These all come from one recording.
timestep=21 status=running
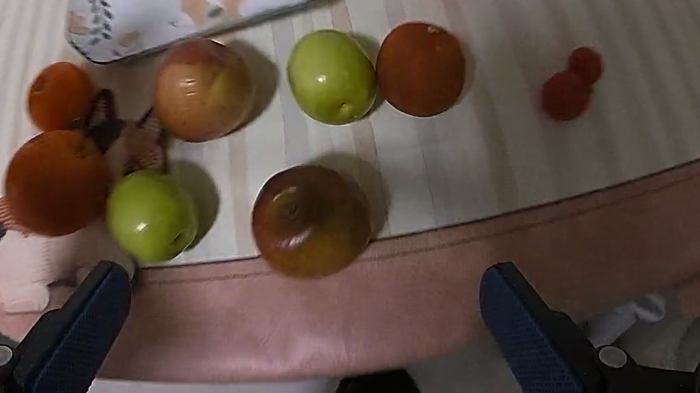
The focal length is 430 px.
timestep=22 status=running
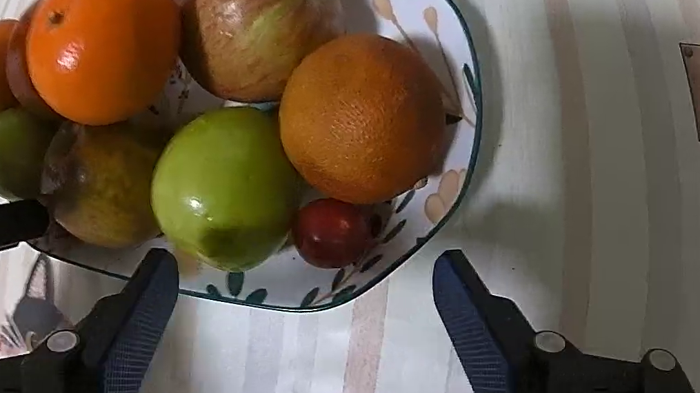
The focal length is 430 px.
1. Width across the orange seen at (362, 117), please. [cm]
5.2 centimeters
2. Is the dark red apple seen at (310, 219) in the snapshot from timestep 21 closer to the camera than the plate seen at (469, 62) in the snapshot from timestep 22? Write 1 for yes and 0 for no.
0
